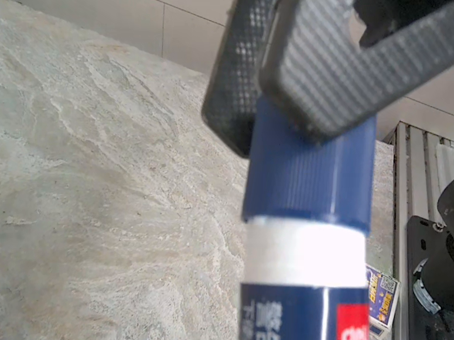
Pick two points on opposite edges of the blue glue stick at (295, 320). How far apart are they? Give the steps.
Actual size ≈ 2.3 cm
Opposite edges: (239, 319), (369, 322)
Size in the image = sqrt((369 - 239)^2 + (322 - 319)^2) = 130 px
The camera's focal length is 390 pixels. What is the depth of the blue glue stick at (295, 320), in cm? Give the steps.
Depth = focal length * actual size / size in the image = 390 * 2.3 / 130 = 6.9 cm
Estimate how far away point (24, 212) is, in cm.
36.6
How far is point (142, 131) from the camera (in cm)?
48.0
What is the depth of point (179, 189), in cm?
43.4
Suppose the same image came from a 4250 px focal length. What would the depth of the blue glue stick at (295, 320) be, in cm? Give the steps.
Depth = focal length * actual size / size in the image = 4250 * 2.3 / 130 = 75.2 cm
